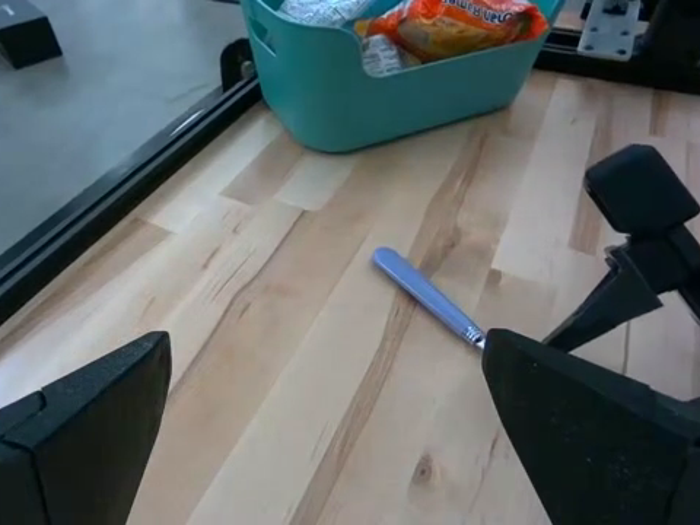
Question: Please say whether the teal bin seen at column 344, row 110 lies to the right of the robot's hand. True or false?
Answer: true

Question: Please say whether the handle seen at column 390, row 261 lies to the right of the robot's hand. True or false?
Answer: true

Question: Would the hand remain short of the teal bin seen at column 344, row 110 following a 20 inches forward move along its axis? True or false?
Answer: false

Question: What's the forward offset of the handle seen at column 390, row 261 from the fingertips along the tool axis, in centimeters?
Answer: 21.1

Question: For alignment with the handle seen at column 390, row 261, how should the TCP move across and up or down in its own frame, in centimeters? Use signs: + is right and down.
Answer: 6.1, 5.2

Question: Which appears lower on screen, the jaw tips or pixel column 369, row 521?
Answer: pixel column 369, row 521

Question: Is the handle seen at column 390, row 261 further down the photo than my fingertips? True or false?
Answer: false

